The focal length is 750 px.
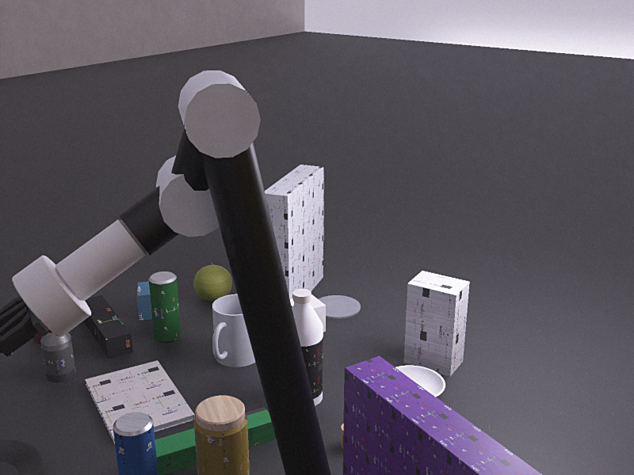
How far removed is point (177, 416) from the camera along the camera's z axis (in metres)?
1.234

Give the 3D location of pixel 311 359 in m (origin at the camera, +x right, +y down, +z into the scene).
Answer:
(-0.010, 0.203, 1.242)

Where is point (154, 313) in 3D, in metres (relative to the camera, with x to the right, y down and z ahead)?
(-0.317, 0.147, 1.460)

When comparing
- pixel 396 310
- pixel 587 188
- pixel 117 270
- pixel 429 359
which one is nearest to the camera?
pixel 117 270

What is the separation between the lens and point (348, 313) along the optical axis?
1589 mm

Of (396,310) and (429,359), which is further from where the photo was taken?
(396,310)

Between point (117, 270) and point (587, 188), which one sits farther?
point (587, 188)

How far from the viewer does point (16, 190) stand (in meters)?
2.376

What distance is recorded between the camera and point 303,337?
1223 millimetres

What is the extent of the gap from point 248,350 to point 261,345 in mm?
643

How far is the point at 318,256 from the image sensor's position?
1709 mm

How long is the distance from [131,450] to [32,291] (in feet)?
1.275

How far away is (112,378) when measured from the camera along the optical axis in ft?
4.397

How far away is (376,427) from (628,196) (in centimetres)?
165.9

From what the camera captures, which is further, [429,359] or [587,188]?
[587,188]

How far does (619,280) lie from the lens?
174.8 cm

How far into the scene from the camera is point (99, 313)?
150.2 centimetres

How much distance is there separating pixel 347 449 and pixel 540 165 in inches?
72.27

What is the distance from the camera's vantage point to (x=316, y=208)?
165.6cm

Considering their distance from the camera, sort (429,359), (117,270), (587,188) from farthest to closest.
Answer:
(587,188) → (429,359) → (117,270)

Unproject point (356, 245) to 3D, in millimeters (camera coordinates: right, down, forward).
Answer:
(102, 20, 1952)

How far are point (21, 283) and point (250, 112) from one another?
0.267 m

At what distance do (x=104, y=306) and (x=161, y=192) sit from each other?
2.891 ft
